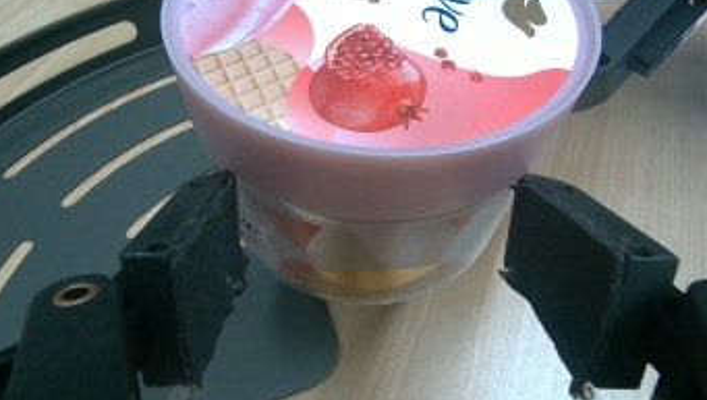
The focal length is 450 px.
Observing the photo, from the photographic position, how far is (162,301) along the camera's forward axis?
0.218 ft

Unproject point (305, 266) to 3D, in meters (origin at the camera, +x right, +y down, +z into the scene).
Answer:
(-0.011, 0.015, 0.102)

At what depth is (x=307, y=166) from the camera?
0.075 m

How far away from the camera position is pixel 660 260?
65 mm

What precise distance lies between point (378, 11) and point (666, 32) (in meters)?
0.076

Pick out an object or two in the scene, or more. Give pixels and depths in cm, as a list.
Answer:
- jar [382, 54]: 8.3 cm

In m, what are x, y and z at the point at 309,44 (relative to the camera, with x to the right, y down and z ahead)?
(-0.008, -0.029, 0.084)

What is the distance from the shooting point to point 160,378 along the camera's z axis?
0.229ft

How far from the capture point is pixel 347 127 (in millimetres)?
74

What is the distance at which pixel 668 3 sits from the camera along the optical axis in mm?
109

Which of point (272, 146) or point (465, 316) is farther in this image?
point (465, 316)

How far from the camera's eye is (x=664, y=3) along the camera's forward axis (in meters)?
0.109

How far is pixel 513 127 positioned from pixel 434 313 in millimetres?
127

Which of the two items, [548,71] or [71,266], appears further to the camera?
[71,266]

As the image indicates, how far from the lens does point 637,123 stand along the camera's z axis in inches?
9.84

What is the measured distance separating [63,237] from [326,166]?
0.603 feet

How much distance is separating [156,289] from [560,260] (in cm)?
6.5

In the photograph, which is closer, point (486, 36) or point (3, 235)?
point (486, 36)
